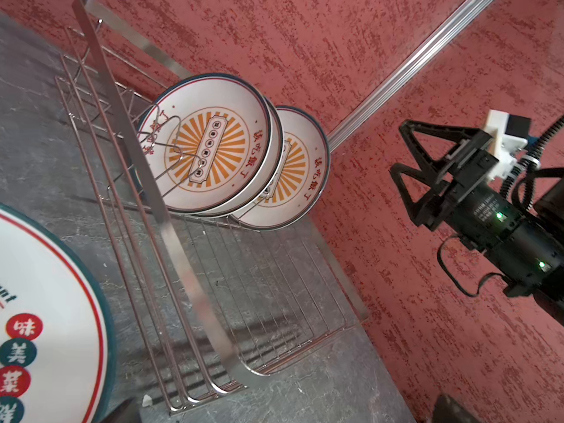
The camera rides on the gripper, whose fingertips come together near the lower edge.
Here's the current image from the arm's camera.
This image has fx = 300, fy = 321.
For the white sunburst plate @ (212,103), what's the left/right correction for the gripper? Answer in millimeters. left: 90
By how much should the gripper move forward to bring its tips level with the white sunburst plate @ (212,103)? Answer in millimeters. 356
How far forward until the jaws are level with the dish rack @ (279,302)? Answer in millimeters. 337
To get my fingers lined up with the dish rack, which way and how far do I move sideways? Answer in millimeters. left: 7
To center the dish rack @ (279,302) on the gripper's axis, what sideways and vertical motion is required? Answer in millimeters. left: 7; down: 211
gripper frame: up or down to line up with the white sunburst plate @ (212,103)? up
